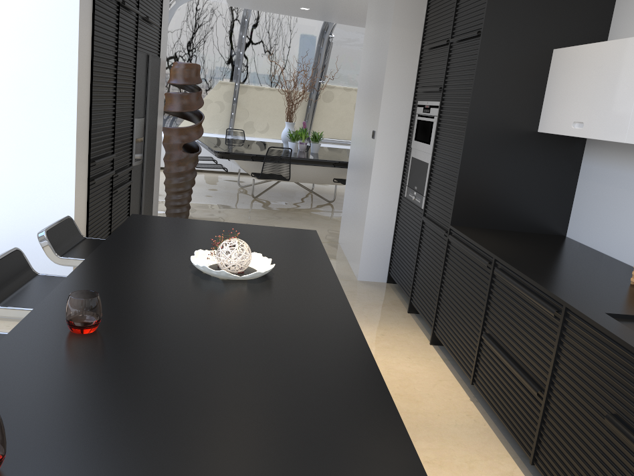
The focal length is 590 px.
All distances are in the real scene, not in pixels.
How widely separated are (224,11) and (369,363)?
1014 centimetres

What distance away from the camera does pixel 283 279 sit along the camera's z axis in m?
2.34

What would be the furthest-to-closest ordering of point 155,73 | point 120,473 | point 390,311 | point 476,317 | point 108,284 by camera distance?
point 155,73, point 390,311, point 476,317, point 108,284, point 120,473

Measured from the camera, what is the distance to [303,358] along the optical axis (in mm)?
1646

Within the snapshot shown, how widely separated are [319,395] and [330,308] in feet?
2.09

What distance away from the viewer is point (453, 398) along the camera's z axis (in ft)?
11.2

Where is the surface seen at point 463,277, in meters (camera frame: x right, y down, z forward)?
(0.90, 0.24, 3.65)

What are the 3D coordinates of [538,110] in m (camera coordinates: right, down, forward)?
(1.42, -0.82, 3.83)

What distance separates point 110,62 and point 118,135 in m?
0.62

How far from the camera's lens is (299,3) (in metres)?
8.47

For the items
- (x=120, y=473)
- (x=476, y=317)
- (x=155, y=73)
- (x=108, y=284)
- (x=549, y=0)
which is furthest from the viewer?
(x=155, y=73)

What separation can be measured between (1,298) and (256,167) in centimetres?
669

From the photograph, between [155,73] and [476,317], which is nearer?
[476,317]

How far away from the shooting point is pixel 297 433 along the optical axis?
127cm

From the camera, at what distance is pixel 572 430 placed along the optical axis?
2378 mm

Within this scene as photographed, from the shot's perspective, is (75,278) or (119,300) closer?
(119,300)

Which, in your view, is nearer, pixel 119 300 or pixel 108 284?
pixel 119 300

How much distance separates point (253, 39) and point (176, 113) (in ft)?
15.0

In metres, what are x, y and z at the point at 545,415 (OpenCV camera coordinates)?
(0.99, 0.77, 2.60)

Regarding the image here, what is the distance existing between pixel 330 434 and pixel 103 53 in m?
3.39

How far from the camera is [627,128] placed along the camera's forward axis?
2.94 metres

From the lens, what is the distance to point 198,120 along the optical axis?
7082mm

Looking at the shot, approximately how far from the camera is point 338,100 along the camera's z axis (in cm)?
1211
